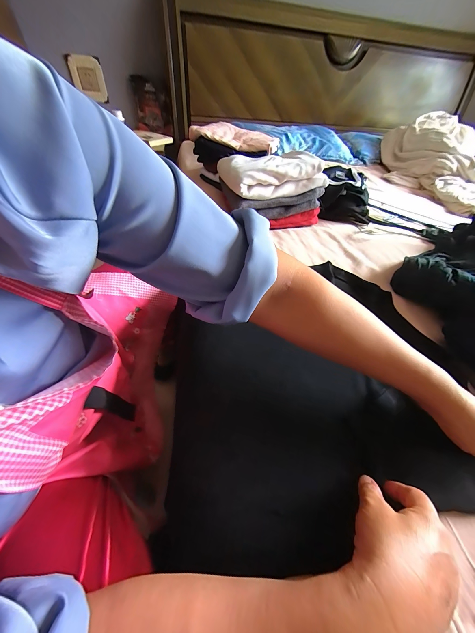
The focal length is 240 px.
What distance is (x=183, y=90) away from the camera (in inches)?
52.91

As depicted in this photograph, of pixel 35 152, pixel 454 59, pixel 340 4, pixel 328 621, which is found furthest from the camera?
pixel 454 59

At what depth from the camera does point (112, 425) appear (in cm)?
46.2

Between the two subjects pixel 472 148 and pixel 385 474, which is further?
pixel 472 148

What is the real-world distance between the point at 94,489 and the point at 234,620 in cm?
24.7

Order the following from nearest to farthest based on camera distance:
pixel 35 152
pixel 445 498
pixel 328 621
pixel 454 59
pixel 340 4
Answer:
pixel 35 152 < pixel 328 621 < pixel 445 498 < pixel 340 4 < pixel 454 59

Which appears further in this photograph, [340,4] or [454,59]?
[454,59]

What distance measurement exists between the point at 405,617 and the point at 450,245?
0.790 meters

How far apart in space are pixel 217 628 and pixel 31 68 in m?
0.342

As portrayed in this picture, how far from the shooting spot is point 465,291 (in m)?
0.411

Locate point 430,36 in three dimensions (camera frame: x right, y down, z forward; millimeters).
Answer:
(973, -1414, 1195)

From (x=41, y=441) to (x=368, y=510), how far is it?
0.298 metres

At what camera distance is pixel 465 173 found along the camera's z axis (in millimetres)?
1016

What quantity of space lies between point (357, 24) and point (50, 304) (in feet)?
6.319

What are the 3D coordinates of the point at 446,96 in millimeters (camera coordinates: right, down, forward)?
(1406, -1483, 1593)

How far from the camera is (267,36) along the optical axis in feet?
4.105

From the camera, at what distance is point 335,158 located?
1.358 meters

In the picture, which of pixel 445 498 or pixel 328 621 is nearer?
pixel 328 621

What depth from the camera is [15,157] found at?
0.121 metres

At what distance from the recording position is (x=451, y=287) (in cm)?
42.8

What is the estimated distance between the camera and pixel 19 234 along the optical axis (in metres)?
0.119

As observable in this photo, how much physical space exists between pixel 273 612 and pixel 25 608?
155mm

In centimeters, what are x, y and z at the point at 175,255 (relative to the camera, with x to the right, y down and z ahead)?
(-4.8, -4.7, 18.2)
